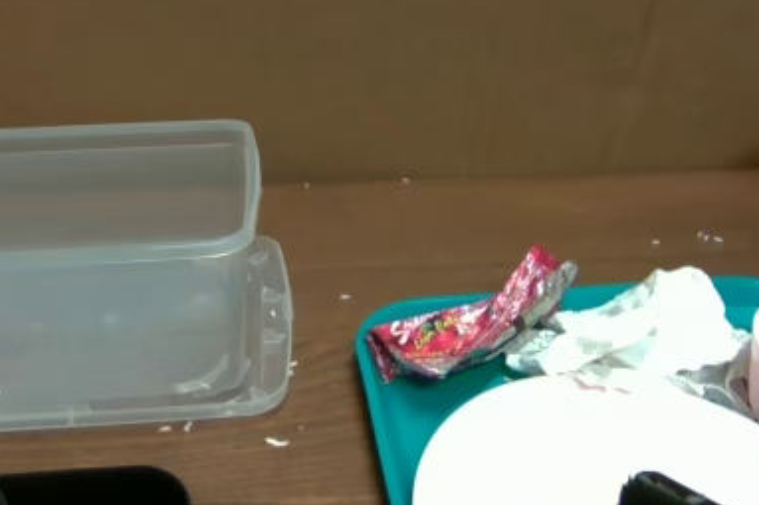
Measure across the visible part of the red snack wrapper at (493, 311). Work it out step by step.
Actual size ≈ 13.4 cm
Edge pixels: (378, 370), (575, 270)
Apparent size = √((575 - 378)² + (370 - 270)²) = 221 px
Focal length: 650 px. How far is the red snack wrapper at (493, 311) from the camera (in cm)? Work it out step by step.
Distance = focal length × actual size / apparent size = 650 × 13.4 / 221 = 39.4 cm
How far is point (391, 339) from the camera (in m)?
0.368
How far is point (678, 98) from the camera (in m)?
0.597
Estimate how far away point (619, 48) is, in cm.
56.9
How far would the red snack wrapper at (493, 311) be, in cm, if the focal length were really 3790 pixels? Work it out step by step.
Distance = focal length × actual size / apparent size = 3790 × 13.4 / 221 = 229.8 cm
